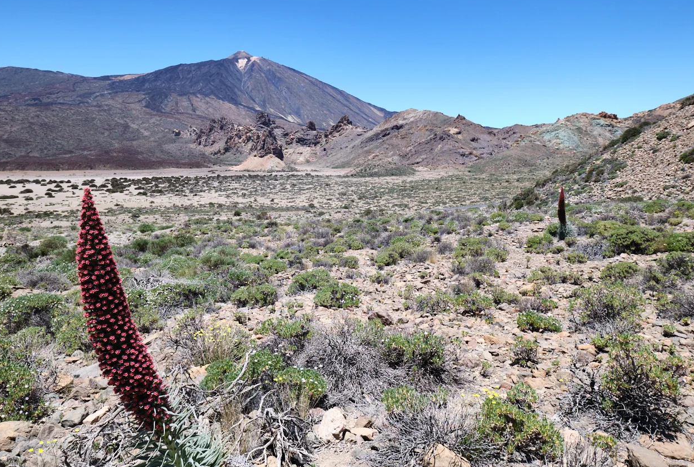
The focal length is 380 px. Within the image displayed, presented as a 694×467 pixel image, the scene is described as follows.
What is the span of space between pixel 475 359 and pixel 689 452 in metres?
2.15

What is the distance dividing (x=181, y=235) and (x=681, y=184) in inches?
836

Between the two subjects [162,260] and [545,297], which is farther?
[162,260]

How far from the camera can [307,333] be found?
5437mm

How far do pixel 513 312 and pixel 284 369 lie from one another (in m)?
4.09

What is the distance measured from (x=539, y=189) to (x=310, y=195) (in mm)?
21276

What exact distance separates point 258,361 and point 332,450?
1.25 m

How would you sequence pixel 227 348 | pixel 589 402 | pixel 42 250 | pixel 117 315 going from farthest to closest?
pixel 42 250, pixel 227 348, pixel 589 402, pixel 117 315

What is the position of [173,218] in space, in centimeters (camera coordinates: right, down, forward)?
(-1139, -100, 2407)

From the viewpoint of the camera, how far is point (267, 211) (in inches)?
1041

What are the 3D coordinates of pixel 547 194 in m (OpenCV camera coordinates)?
(11.80, -2.36, 23.03)

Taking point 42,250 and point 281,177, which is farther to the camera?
point 281,177

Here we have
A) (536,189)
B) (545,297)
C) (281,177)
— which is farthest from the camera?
(281,177)

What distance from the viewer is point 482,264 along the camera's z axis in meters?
8.83

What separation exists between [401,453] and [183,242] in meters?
12.6

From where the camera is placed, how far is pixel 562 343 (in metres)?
5.32

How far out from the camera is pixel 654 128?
22.6m

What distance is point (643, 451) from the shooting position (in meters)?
3.08

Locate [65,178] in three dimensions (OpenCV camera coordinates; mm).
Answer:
(-46983, -9240, 60349)

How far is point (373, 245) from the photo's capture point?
1237cm

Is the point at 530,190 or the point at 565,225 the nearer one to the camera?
the point at 565,225

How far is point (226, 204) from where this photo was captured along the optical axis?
31.8 m

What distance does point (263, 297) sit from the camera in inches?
292
